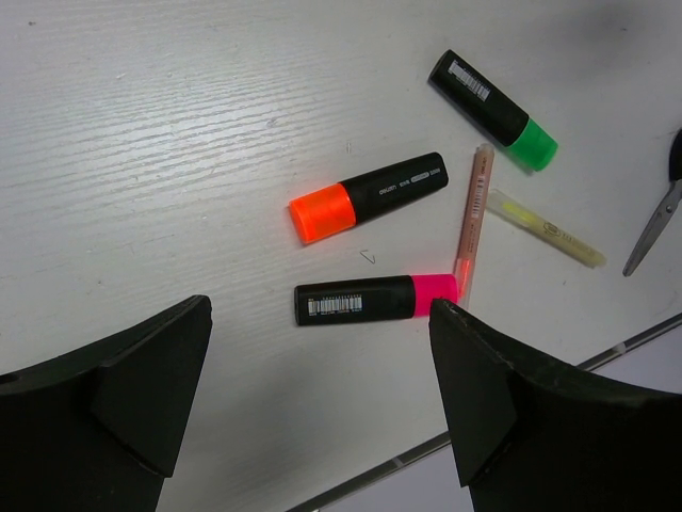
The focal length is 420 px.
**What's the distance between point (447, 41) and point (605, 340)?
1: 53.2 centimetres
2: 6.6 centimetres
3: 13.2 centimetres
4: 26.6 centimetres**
4: 26.6 centimetres

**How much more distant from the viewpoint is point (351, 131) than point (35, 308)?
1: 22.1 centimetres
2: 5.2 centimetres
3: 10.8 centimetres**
2: 5.2 centimetres

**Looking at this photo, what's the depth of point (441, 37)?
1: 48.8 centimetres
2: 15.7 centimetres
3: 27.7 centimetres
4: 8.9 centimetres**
3: 27.7 centimetres

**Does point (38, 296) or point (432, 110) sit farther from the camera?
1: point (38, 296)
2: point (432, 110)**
2: point (432, 110)

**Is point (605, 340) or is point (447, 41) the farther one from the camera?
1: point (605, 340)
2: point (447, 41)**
1: point (605, 340)

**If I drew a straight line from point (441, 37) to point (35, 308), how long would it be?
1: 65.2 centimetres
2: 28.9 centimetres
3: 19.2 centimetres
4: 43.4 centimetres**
2: 28.9 centimetres

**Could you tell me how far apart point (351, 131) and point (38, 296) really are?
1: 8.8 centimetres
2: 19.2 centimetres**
2: 19.2 centimetres

